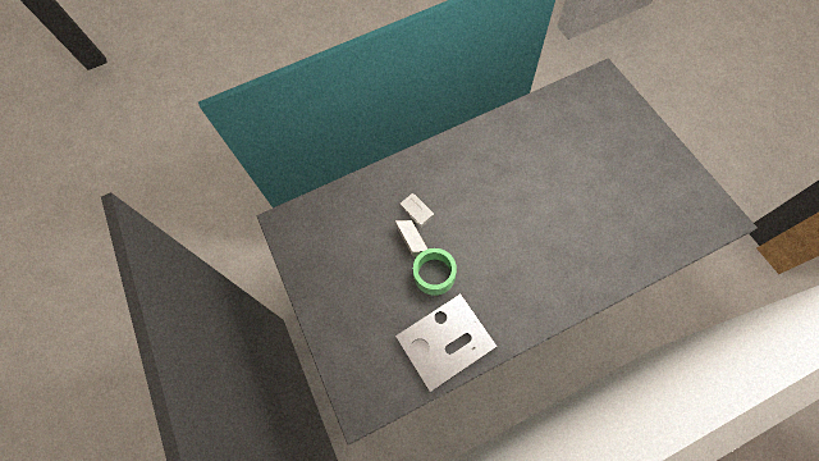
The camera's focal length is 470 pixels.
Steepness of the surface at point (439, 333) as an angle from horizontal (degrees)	0
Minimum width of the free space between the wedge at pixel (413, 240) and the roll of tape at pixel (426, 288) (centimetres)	1.2
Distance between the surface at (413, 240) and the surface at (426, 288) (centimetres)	12.9
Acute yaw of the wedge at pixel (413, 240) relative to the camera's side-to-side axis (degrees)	63
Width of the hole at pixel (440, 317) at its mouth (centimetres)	2.8
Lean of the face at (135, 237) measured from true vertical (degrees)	0
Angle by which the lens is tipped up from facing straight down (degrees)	23
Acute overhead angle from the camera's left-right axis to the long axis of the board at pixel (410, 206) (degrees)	48
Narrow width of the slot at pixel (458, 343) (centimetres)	2.1
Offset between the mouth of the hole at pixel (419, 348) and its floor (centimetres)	1.0
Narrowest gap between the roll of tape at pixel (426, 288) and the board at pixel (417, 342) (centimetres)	2.4
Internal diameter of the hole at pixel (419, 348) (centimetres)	4.2
